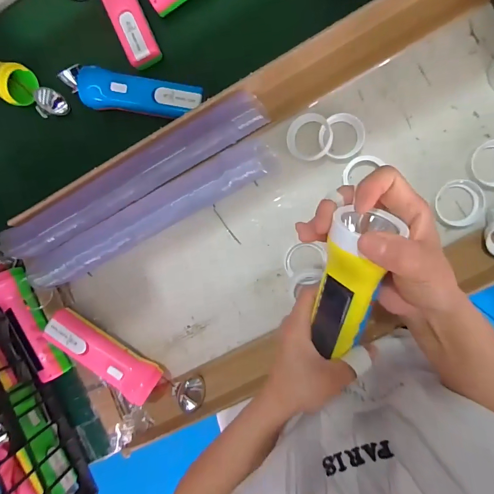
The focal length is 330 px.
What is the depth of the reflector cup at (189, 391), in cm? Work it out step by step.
Edge pixels: (172, 394), (204, 381)
Physical size ~ 4.5 cm
Size in the image = sqrt((204 - 172)**2 + (394 - 381)**2) = 35 px
Distance = focal length * physical size / size in the image = 330 * 4.5 / 35 = 42.4 cm
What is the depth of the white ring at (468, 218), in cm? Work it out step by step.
Edge pixels: (434, 204), (485, 204)
Physical size ~ 6.1 cm
Size in the image = 485 - 434 = 51 px
Distance = focal length * physical size / size in the image = 330 * 6.1 / 51 = 39.5 cm
